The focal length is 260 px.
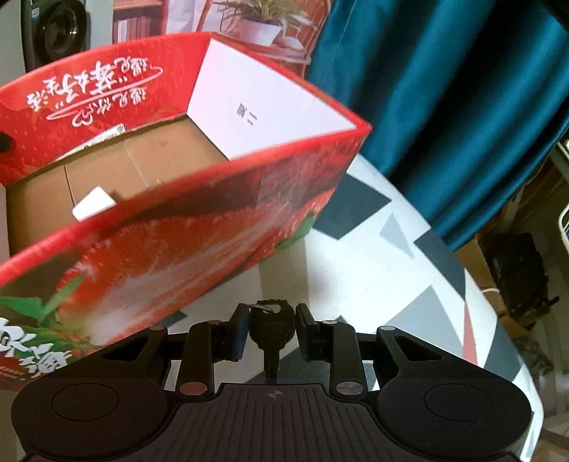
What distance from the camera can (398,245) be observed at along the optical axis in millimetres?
304

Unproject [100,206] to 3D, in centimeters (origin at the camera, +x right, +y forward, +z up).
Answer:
(-14.1, 18.6, 3.4)

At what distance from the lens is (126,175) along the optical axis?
0.240m

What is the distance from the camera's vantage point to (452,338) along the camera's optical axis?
24.8 cm

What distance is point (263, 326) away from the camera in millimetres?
121

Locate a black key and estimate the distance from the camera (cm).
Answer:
(272, 324), 12.0 cm

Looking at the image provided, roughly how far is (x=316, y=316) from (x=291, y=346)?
1.45 inches

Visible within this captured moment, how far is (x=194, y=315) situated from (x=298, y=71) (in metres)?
0.977

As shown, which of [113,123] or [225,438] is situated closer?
[225,438]

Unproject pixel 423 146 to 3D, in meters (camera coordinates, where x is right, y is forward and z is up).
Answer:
(0.244, 0.352, 0.161)

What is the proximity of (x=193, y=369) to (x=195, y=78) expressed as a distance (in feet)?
1.062

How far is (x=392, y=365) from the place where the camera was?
0.066m

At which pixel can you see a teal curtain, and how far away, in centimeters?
[445,107], 29.3 centimeters

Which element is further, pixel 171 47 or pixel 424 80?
pixel 424 80

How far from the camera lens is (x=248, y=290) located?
22.3 cm

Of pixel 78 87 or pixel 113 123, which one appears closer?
pixel 78 87

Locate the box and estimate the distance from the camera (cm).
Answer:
(177, 242), 12.1 cm

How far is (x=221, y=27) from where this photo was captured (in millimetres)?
672

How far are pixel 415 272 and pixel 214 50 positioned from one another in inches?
13.76

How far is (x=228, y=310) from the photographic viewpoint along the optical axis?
21.0 centimetres
